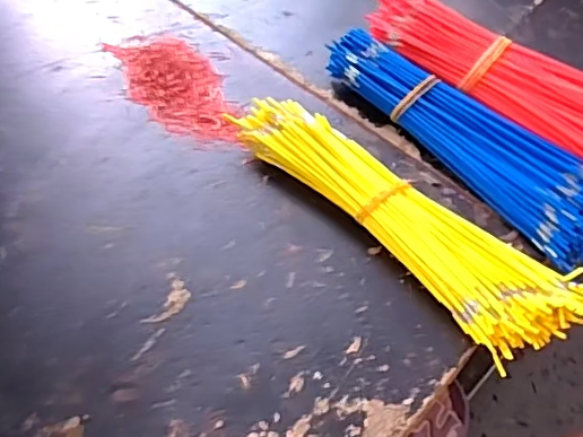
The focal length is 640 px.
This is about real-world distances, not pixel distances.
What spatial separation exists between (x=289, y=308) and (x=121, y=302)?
0.364 feet

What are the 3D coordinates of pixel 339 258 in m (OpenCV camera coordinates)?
(0.033, 0.027, 0.429)

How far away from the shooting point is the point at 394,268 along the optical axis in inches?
16.67

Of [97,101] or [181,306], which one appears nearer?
[181,306]

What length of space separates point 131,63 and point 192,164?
121 mm

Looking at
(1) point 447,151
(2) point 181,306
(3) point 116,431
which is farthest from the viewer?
(1) point 447,151

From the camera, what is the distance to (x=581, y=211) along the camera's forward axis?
0.422 meters

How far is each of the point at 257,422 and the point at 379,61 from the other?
0.287 meters

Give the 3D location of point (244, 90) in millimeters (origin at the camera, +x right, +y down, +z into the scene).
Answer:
(-37, -103, 521)

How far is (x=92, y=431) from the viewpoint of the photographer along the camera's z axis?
0.372 m

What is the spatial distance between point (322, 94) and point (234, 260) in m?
0.166

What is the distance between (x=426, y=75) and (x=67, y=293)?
301 mm

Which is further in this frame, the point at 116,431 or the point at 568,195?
the point at 568,195

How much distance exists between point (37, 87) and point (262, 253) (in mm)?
253

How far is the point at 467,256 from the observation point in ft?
1.308

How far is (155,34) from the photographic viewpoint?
1.847 feet

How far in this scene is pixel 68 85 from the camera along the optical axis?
53.8 centimetres

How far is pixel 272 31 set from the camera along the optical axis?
55.7 centimetres

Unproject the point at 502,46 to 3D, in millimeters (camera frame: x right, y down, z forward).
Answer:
(166, -135, 496)

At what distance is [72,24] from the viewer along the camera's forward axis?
1.888ft

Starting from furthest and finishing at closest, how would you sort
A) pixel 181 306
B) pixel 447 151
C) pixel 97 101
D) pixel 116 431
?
pixel 97 101, pixel 447 151, pixel 181 306, pixel 116 431

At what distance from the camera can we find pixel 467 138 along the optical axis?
464mm

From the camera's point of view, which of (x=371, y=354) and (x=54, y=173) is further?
(x=54, y=173)
